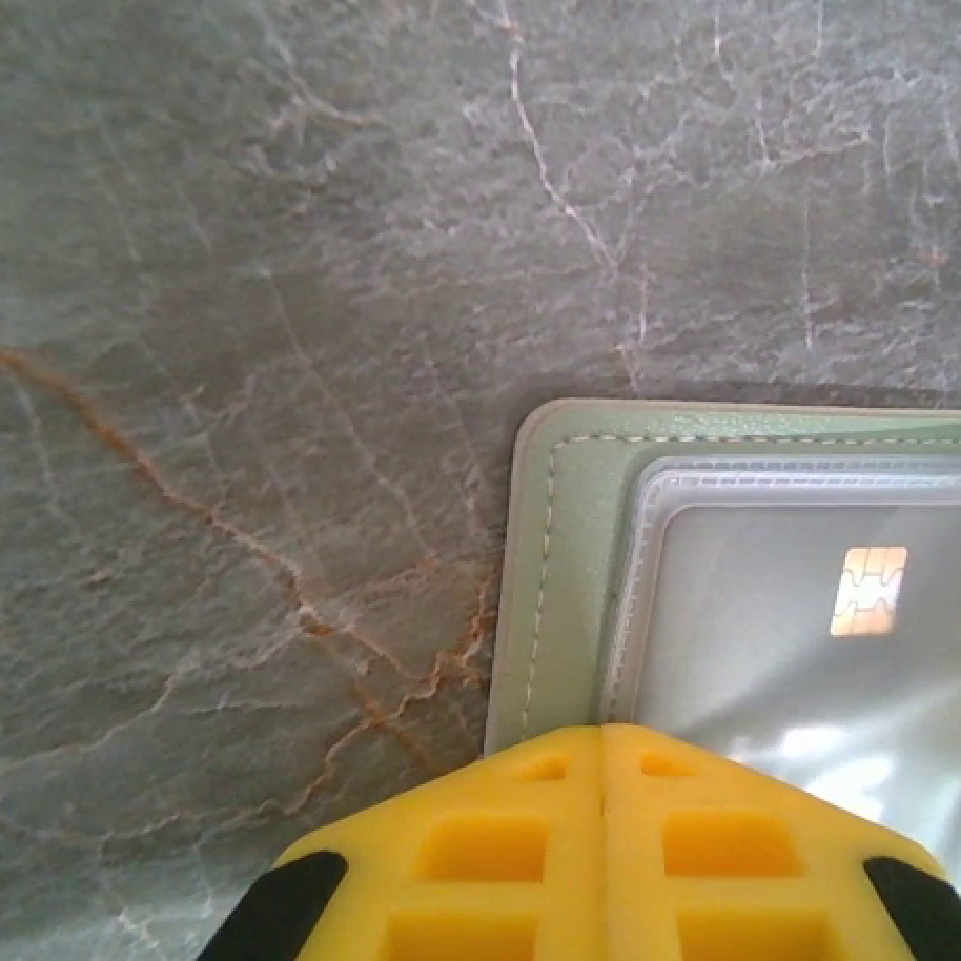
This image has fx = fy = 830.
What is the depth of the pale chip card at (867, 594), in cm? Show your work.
Physical size: about 1.1 cm
Edge pixels: (859, 635), (877, 546)
Size in pixels = sqrt((877 - 859)^2 + (635 - 546)^2) = 91 px
Depth = focal length * physical size / size in pixels = 830 * 1.1 / 91 = 10.0 cm
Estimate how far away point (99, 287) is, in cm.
6.2
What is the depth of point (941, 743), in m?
0.11
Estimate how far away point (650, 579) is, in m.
0.09
